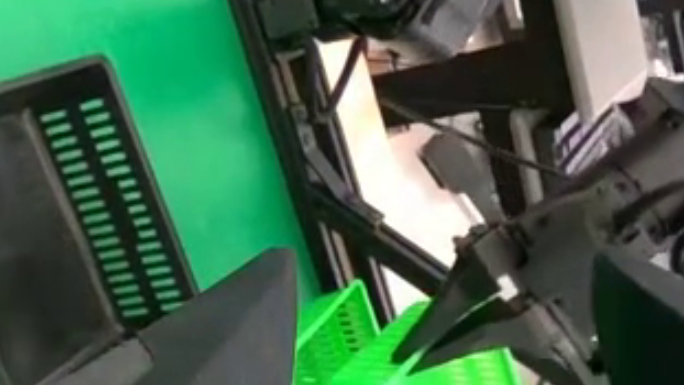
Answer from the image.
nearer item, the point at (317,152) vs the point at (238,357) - the point at (238,357)
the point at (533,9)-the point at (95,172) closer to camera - the point at (95,172)
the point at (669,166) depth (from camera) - 36.3 centimeters
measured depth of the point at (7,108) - 32.4 centimeters
